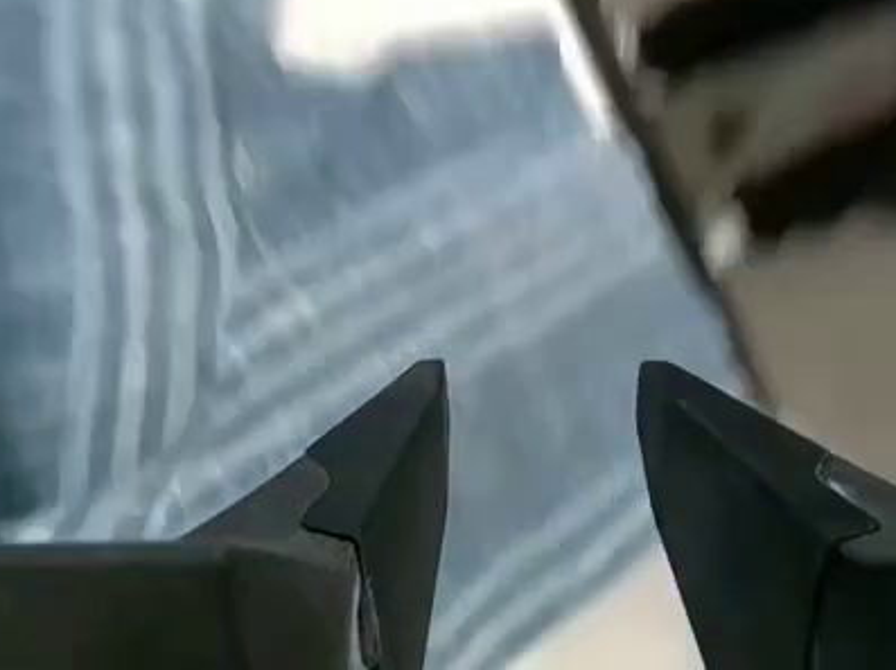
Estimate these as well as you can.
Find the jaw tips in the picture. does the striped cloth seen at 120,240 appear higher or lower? higher
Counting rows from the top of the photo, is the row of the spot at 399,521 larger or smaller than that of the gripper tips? larger
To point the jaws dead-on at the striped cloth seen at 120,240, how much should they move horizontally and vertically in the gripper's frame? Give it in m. left: 0.136, then down: 0.022
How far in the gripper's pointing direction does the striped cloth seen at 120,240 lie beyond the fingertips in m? 0.148
